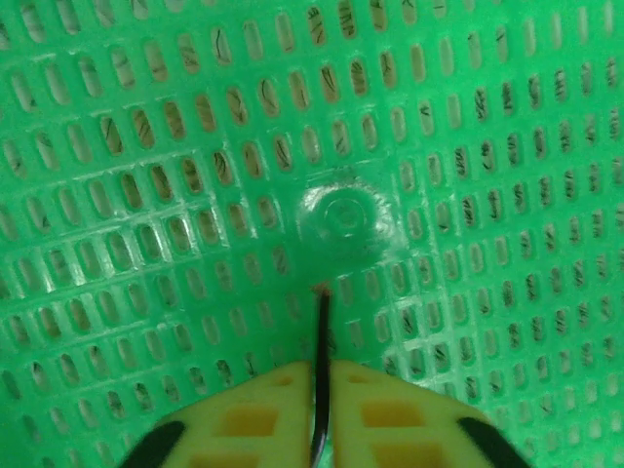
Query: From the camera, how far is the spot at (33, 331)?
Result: 8.4 cm
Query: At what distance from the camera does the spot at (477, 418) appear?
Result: 6.3 cm
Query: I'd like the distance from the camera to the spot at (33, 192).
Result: 7.8 cm
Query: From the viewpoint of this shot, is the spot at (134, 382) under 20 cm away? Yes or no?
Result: yes
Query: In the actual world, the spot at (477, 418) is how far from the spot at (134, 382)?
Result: 7.6 cm
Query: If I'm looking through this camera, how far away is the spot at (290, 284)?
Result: 9.0 cm
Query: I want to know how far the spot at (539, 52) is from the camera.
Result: 8.5 cm
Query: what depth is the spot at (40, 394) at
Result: 8.7 cm
